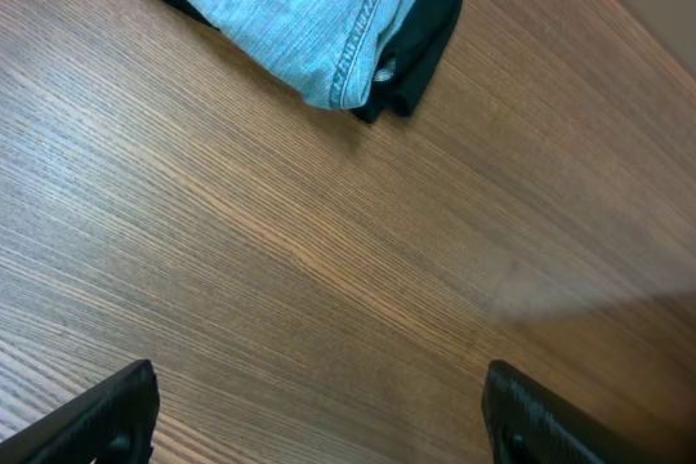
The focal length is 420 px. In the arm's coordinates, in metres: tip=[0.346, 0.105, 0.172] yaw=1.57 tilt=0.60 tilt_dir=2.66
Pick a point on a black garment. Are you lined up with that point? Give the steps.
Black garment: at (416, 45)
Spot straight below the gripper: (234, 301)
Gap right in the picture ≈ 0.114 m
Gap up in the picture ≈ 0.175 m
Picture right, in the arm's axes = (cos(yaw), sin(yaw)) = (cos(1.57), sin(1.57)) = (0.001, 1.000)
Picture up, in the arm's axes = (-sin(yaw), cos(yaw)) = (-1.000, 0.001)
Move = gap right * picture right + gap up * picture up = 0.114 * (0.001, 1.000) + 0.175 * (-1.000, 0.001) = (-0.175, 0.114) m
Goal = tip + move = (0.346, 0.105) + (-0.175, 0.114) = (0.171, 0.219) m
Length of the move = sqrt((-0.175)^2 + 0.114^2) = 0.209 m
Lined up (within 0.02 m)? 0.209 >= 0.02, so no
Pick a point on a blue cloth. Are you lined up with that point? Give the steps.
Blue cloth: at (316, 40)
Spot straight below the gripper: (234, 301)
Gap right in the picture ≈ 0.036 m
Gap up in the picture ≈ 0.153 m
Picture right, in the arm's axes = (cos(yaw), sin(yaw)) = (cos(1.57), sin(1.57)) = (0.001, 1.000)
Picture up, in the arm's axes = (-sin(yaw), cos(yaw)) = (-1.000, 0.001)
Move = gap right * picture right + gap up * picture up = 0.036 * (0.001, 1.000) + 0.153 * (-1.000, 0.001) = (-0.153, 0.036) m
Goal = tip + move = (0.346, 0.105) + (-0.153, 0.036) = (0.193, 0.141) m
Length of the move = sqrt((-0.153)^2 + 0.036^2) = 0.157 m
Lined up (within 0.02 m)? 0.157 >= 0.02, so no
